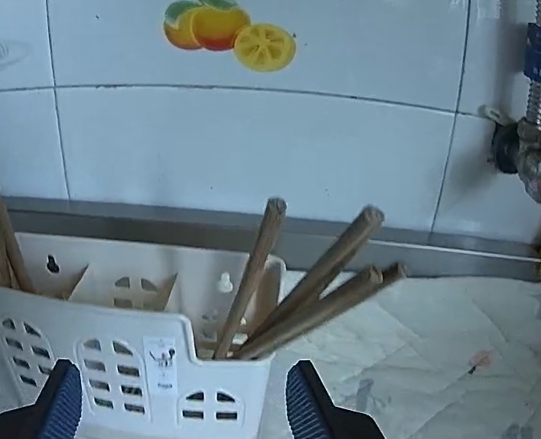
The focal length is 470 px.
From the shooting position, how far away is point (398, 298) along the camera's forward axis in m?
0.391

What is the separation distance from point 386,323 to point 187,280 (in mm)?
193

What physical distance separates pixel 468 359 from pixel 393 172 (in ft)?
0.630

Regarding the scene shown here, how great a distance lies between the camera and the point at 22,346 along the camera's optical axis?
0.269m

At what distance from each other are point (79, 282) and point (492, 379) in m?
0.371

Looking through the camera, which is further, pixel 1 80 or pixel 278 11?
pixel 1 80

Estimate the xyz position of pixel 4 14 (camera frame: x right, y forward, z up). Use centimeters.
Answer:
(-21.4, 32.4, 18.0)

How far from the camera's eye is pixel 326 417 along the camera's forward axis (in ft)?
0.313

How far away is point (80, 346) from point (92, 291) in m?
0.057

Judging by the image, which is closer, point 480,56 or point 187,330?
point 187,330

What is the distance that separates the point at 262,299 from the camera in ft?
0.974

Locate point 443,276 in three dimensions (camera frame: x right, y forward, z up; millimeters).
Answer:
(152, 390, -47)

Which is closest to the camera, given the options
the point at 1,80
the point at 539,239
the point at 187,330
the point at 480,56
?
the point at 187,330

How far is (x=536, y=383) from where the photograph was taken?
1.282 ft

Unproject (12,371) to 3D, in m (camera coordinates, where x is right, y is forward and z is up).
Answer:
(-0.182, 0.288, -0.109)

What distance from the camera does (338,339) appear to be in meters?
0.412

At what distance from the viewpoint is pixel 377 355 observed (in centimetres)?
41.1

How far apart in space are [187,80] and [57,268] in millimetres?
174

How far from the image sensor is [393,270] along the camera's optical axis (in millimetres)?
178

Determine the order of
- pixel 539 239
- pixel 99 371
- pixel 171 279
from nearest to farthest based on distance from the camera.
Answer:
pixel 99 371 → pixel 171 279 → pixel 539 239

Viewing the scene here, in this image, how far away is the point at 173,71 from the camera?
0.351m

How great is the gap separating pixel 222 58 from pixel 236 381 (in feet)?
0.763

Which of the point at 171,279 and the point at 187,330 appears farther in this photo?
the point at 171,279
